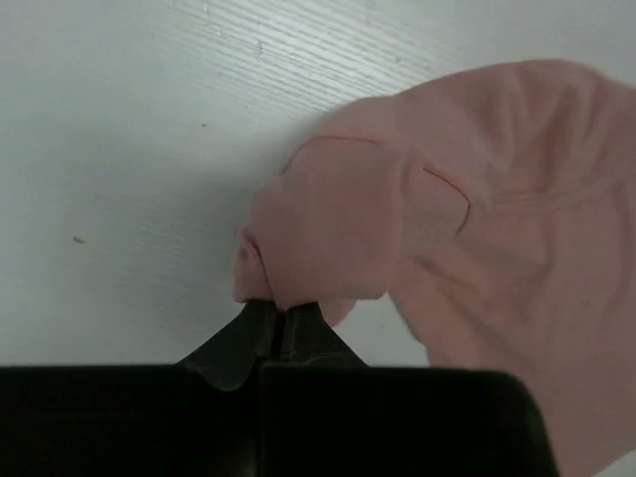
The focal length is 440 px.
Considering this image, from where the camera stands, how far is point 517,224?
262mm

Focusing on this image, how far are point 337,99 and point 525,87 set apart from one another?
10.0 cm

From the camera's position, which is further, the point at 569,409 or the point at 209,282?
the point at 569,409

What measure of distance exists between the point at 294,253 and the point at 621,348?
0.898ft

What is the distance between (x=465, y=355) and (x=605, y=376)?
10.4 centimetres

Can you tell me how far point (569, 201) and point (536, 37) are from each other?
0.097 m

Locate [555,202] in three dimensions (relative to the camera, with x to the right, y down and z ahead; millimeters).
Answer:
(141, -21, 261)

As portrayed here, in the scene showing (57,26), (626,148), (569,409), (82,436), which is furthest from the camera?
(569,409)

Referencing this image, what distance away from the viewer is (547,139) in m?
0.247

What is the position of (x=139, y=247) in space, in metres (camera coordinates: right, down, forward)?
(-0.106, 0.006, 0.254)

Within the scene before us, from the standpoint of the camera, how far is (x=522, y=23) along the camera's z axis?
247 millimetres

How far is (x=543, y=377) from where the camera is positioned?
11.78 inches

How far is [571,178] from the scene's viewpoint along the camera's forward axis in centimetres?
25.5

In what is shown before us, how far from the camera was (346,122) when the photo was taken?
23.1cm

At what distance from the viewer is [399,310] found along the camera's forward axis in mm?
282

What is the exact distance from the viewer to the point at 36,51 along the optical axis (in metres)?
0.219

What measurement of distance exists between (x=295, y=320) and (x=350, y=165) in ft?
0.363

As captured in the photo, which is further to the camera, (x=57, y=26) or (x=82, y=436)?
(x=57, y=26)

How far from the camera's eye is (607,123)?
24.7 centimetres

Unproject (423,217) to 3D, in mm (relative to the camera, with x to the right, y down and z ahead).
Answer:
(55, -11, 231)

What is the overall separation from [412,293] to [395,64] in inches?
5.33

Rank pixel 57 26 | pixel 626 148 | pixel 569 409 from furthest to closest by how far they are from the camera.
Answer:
pixel 569 409 > pixel 626 148 > pixel 57 26

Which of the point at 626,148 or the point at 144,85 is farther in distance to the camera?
the point at 626,148
